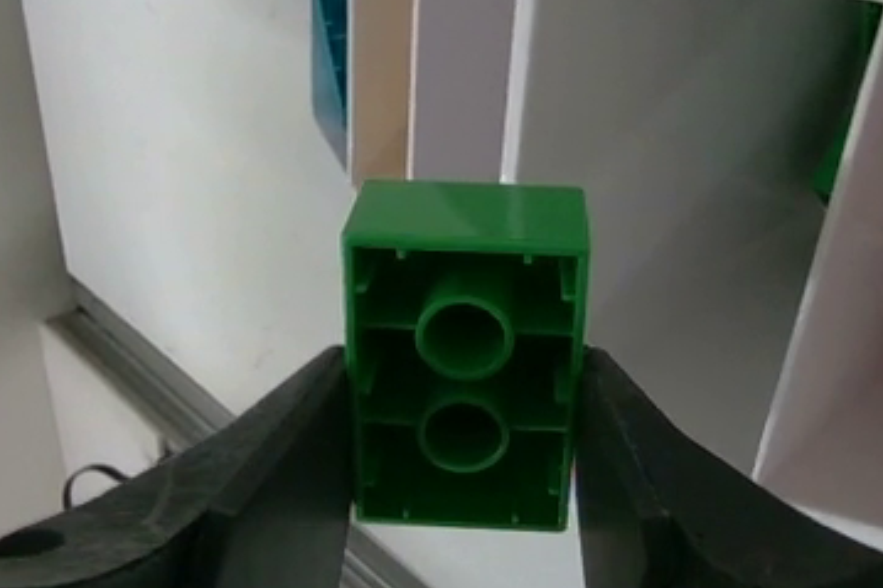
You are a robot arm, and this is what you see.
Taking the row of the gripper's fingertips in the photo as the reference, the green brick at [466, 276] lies above it.
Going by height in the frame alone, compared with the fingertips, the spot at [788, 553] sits lower.
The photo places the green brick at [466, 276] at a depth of 12.7 centimeters.
